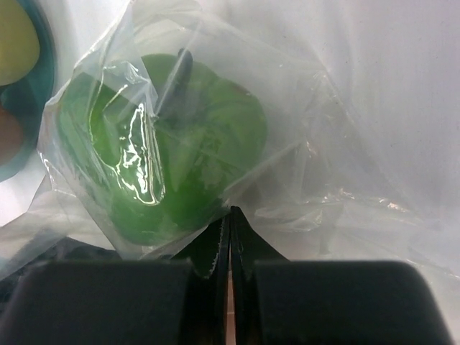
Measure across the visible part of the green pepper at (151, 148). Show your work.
True size ≈ 8.9 cm
Opposite edges: (75, 170), (264, 117)
Size in pixels = sqrt((264 - 75)^2 + (170 - 117)^2) = 196 px
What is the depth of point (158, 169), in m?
0.106
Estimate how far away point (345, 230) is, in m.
0.133
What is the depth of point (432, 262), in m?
0.119
